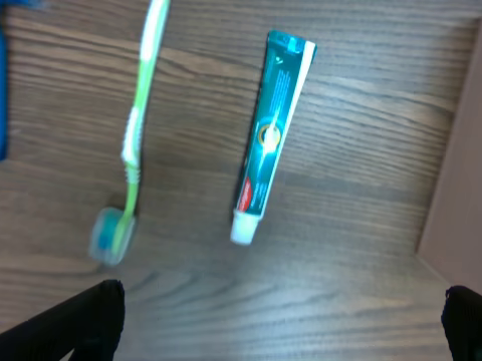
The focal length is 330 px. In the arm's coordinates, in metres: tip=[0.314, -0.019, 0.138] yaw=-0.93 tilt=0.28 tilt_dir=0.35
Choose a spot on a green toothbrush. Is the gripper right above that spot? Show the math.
Green toothbrush: at (114, 226)
Spot straight below the gripper: (269, 195)
Error right in the picture ≈ -0.108 m
Error up in the picture ≈ -0.023 m
Picture right, in the arm's axes = (cos(yaw), sin(yaw)) = (cos(-0.93), sin(-0.93)) = (0.598, -0.802)
Picture up, in the arm's axes = (-sin(yaw), cos(yaw)) = (0.802, 0.598)
Move = error right · picture right + error up · picture up = -0.108 · (0.598, -0.802) + (-0.023) · (0.802, 0.598) = (-0.083, 0.073) m
Goal = tip + move = (0.314, -0.019) + (-0.083, 0.073) = (0.231, 0.054) m
Length of the move = √((-0.083)² + 0.073²) = 0.111 m
Lined up (within 0.02 m)? 0.111 ≥ 0.02, so no
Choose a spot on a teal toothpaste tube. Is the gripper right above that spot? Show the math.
Teal toothpaste tube: at (290, 49)
Spot straight below the gripper: (269, 195)
Error right in the picture ≈ 0.014 m
Error up in the picture ≈ 0.097 m
Picture right, in the arm's axes = (cos(yaw), sin(yaw)) = (cos(-0.93), sin(-0.93)) = (0.598, -0.802)
Picture up, in the arm's axes = (-sin(yaw), cos(yaw)) = (0.802, 0.598)
Move = error right · picture right + error up · picture up = 0.014 · (0.598, -0.802) + 0.097 · (0.802, 0.598) = (0.086, 0.047) m
Goal = tip + move = (0.314, -0.019) + (0.086, 0.047) = (0.400, 0.028) m
Length of the move = √(0.086² + 0.047²) = 0.098 m
Lined up (within 0.02 m)? 0.098 ≥ 0.02, so no
